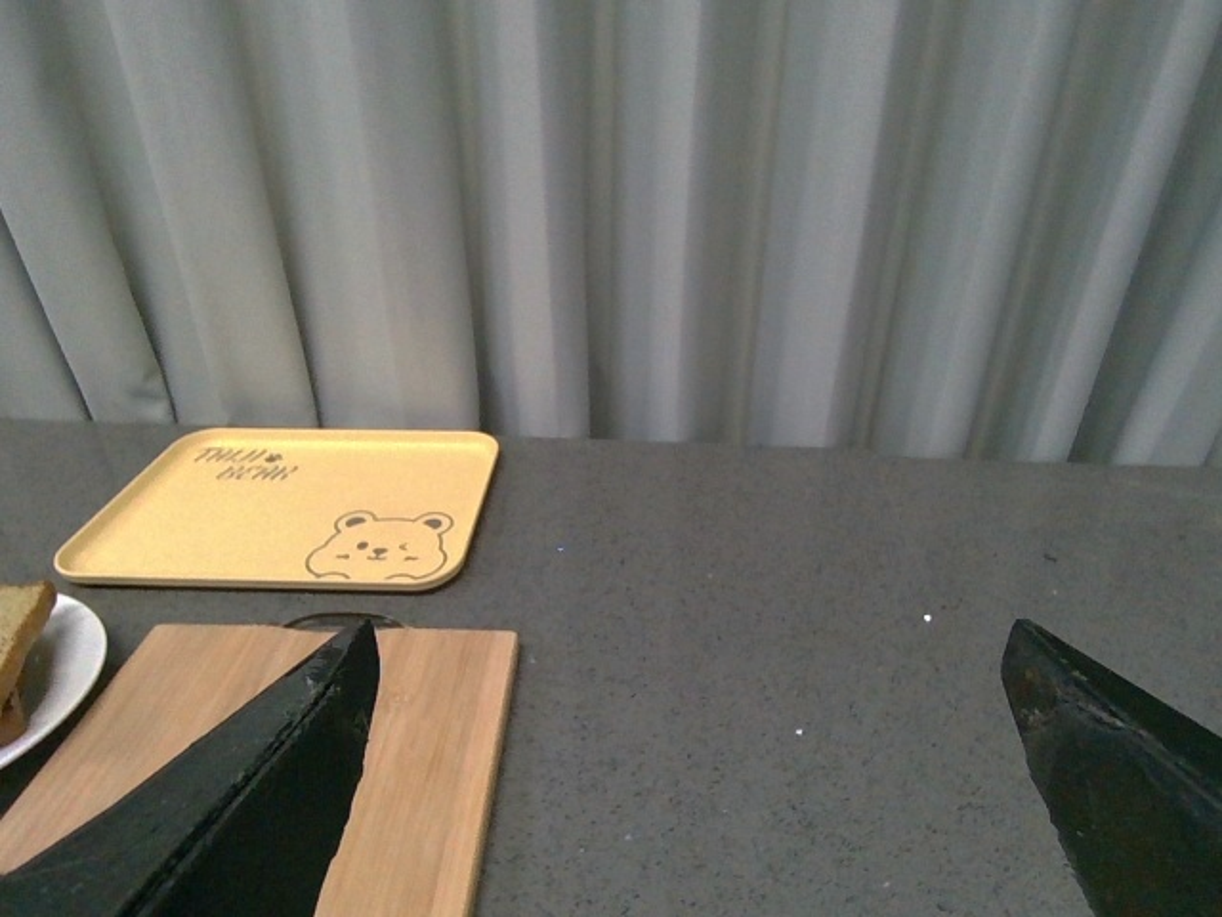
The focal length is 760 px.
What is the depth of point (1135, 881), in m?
0.078
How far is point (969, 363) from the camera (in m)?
0.685
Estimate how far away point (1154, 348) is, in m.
0.676
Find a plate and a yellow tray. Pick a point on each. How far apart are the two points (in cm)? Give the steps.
Plate: at (65, 660), depth ≈ 46.5 cm
Yellow tray: at (235, 507), depth ≈ 64.4 cm
Offset in the image plane ≈ 8.7 cm
Depth offset = 64.4 - 46.5 = 17.9 cm
Total distance = sqrt(offset in the image plane^2 + depth offset^2) = sqrt(8.7^2 + 17.9^2) = 19.9 cm
